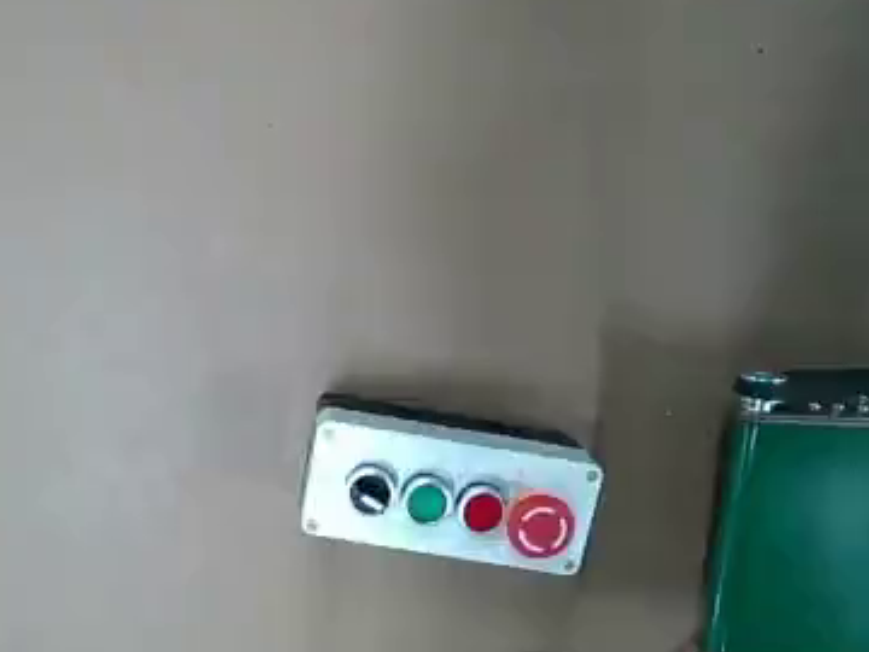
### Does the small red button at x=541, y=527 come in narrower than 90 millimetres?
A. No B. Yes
B.

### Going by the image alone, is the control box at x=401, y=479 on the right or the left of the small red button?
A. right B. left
B.

